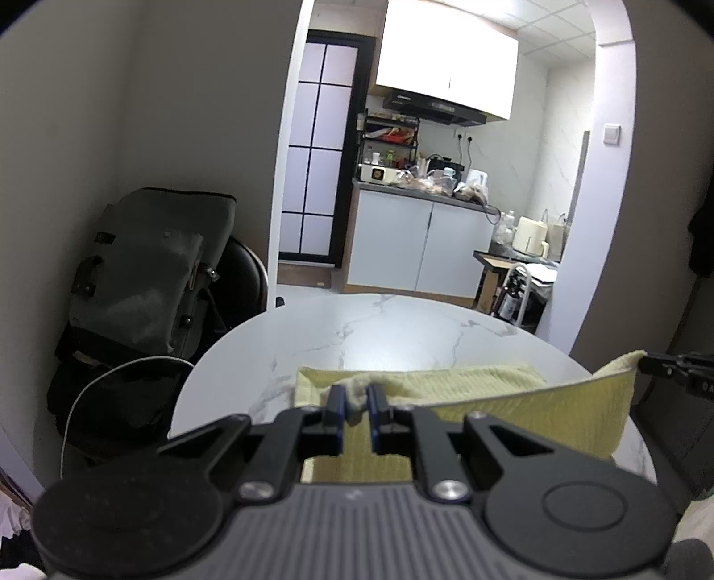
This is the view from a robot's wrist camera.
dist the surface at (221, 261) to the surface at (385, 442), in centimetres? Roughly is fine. roughly 73 cm
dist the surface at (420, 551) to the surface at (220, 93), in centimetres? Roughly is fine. roughly 92 cm
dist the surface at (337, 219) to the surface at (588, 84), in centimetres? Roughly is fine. roughly 236 cm
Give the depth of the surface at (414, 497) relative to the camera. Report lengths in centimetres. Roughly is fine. The depth is 6 cm.
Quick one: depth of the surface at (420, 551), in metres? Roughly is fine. That's 0.04 m.
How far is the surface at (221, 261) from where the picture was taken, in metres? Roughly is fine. Somewhere near 0.74 m.
